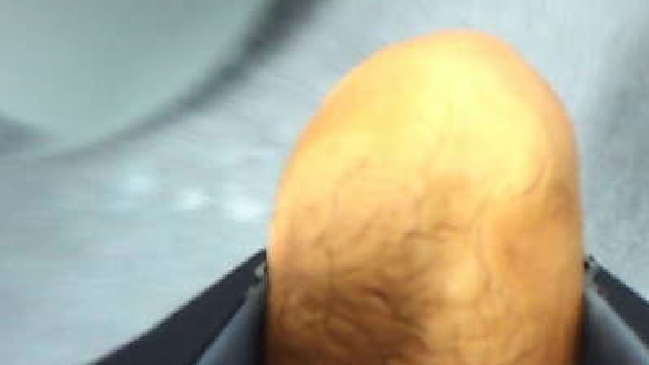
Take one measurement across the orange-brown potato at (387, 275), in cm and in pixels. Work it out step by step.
True size ≈ 4.6 cm
Endpoints: (269, 267), (581, 290)
Size in the image = sqrt((581 - 269)^2 + (290 - 267)^2) = 313 px
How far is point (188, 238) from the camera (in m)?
0.306
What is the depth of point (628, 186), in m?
0.289
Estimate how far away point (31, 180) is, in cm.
31.9
